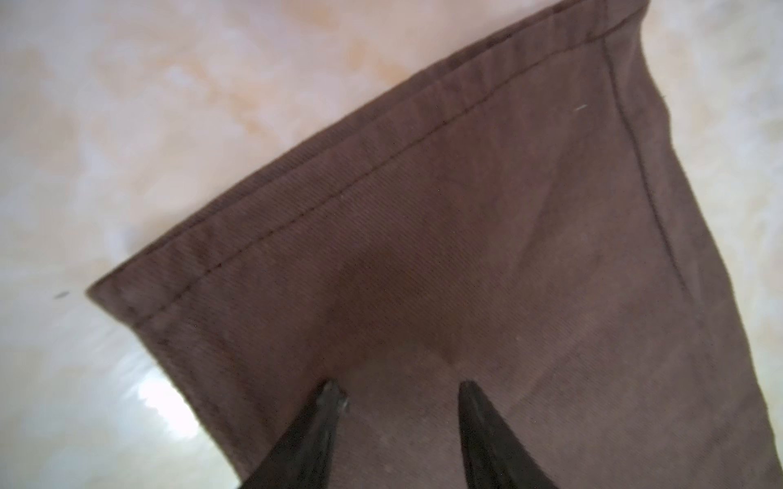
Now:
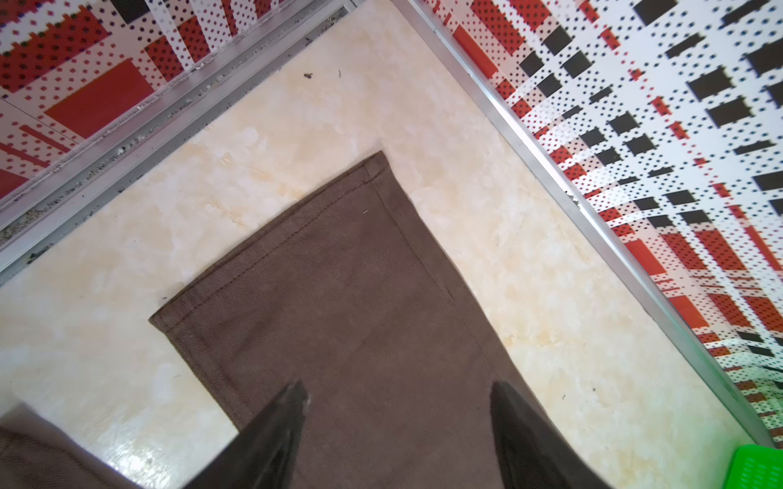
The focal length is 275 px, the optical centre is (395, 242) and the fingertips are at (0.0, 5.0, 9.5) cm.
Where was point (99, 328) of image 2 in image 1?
out of view
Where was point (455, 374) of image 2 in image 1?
[682, 462]
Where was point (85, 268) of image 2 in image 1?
out of view
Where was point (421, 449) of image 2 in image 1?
out of view
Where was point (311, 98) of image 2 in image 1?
out of view
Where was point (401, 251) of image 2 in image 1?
[634, 207]
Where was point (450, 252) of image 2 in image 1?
[713, 229]
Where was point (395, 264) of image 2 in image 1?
[618, 233]
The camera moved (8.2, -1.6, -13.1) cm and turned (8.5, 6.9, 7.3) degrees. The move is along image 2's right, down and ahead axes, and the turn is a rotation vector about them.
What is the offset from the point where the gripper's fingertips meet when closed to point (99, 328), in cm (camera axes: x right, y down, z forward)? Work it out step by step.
In image 1: out of view, so can't triangulate
Depth ≈ 18.9 cm
Right of the camera ≈ -20.5 cm
Down from the camera ≈ 5.6 cm
Offset = (right, down, depth) − fingertips = (-20.5, 5.6, 18.9) − (0.0, 5.0, 9.5) = (-20.5, 0.6, 9.4) cm
Between the fingers? no
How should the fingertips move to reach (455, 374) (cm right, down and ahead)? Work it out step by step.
In image 1: (682, 462)
Lens distortion: small
Without the rotation = (682, 462) rotated by (-8.5, -6.9, -7.3) degrees = (676, 466)
Disparity in x = 676 − 455 = 221 px
Pixels from centre = 676 − 395 = 281 px
Depth = (focal length × move right − pixels from centre × move ahead) ÷ disparity = (275 × 8.2 − 281 × (-13.1)) ÷ 221 = (2255 − (-3681.1)) ÷ 221 = 5936.1 ÷ 221 = 26.9 cm
Right of the camera ≈ 5.9 cm
Down from the camera ≈ 12.2 cm
Offset = (right, down, depth) − fingertips = (5.9, 12.2, 26.9) − (0.0, 5.0, 9.5) = (5.9, 7.2, 17.4) cm
Between the fingers? no
